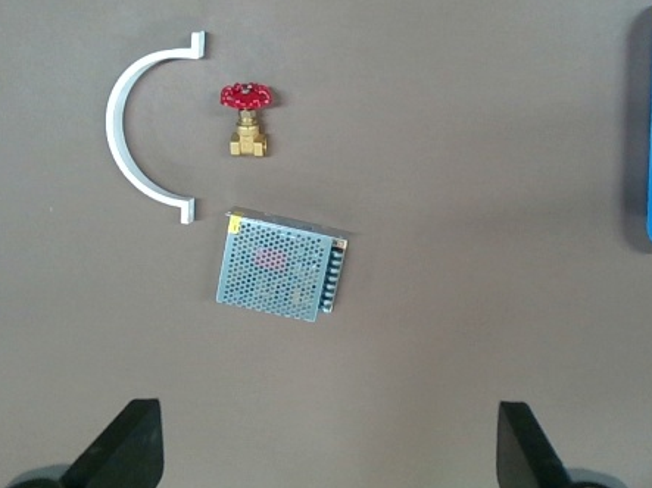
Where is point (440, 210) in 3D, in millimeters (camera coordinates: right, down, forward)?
(127, -37, 620)

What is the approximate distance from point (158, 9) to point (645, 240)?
0.580 metres

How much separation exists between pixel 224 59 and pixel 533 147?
0.340 meters

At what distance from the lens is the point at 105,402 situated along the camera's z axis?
713 mm

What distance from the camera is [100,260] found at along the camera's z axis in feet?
2.178

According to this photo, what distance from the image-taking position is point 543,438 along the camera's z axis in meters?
0.129

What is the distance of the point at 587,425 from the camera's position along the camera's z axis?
26.78 inches

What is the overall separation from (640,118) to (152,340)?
0.600 m

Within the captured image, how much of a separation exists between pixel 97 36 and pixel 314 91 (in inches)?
9.07

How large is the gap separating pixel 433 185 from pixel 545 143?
0.419ft

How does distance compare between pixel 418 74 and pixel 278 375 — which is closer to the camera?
pixel 418 74

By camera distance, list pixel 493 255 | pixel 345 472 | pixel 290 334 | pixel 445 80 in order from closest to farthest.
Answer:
1. pixel 445 80
2. pixel 493 255
3. pixel 290 334
4. pixel 345 472

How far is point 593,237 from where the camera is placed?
616mm

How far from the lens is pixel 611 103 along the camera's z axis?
1.887 ft

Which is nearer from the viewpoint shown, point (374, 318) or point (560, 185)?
point (560, 185)

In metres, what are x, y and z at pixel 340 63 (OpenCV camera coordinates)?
(0.016, -0.187, 0.585)

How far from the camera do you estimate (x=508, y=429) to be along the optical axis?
13.7 cm

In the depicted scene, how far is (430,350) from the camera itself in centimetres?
66.6

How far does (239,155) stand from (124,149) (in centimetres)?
12.1

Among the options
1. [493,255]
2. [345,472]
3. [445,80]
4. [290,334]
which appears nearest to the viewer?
[445,80]

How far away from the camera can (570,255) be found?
2.045ft

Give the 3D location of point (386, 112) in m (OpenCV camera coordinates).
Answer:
(0.064, -0.140, 0.595)

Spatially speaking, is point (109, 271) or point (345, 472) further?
point (345, 472)
